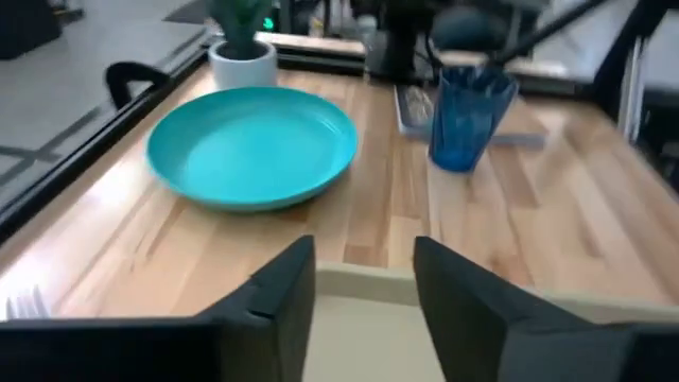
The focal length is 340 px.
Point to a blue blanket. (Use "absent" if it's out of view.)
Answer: absent
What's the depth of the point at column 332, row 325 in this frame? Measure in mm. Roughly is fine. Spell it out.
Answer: two hundred seventy-eight millimetres
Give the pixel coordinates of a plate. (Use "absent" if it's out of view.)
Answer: column 253, row 148
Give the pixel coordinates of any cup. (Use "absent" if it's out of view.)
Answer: column 467, row 117
